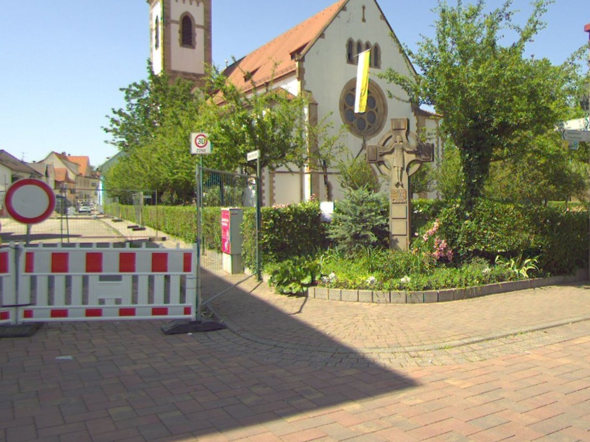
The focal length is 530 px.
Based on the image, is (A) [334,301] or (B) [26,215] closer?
(B) [26,215]

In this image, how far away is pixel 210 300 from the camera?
8678 mm

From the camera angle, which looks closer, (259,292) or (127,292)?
(259,292)

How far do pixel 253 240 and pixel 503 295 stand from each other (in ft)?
16.0

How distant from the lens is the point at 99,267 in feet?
23.6

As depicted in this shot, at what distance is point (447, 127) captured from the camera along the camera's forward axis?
9991 millimetres

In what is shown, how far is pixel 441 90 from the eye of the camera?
31.8 ft

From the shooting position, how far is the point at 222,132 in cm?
1529

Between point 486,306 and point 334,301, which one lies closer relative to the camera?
point 486,306

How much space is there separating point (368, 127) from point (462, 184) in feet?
117

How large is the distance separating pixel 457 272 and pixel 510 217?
1.66m

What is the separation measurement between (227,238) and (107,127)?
108ft

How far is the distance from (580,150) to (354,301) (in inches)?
300

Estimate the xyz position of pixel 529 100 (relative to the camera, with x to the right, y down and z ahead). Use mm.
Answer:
(4072, -2020, 8831)

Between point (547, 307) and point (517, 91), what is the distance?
176 inches

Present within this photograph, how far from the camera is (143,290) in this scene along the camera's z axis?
10277 mm

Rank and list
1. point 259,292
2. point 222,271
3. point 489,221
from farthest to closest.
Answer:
point 222,271, point 489,221, point 259,292

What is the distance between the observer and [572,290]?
8.64 metres

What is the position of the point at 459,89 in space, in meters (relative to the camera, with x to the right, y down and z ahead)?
(2.81, -2.15, 8.80)

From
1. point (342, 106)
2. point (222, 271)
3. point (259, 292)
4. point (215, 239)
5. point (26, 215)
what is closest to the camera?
point (26, 215)

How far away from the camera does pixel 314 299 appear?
333 inches

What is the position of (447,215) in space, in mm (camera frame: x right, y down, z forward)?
(2971, -107, 10132)

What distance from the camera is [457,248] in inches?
396
